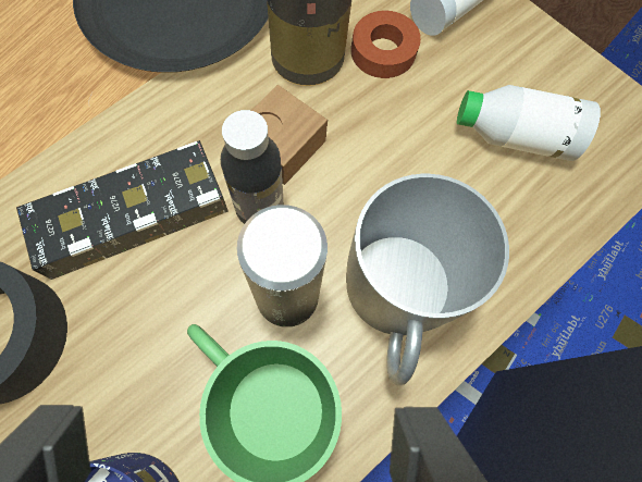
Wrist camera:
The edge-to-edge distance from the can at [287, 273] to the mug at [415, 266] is 2cm.
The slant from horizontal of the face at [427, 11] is 90°.
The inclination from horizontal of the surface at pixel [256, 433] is 0°.
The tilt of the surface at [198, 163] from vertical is 90°.
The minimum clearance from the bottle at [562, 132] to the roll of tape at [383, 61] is 7cm.
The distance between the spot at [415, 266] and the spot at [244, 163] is 18cm.
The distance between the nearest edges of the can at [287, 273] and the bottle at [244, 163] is 4cm.
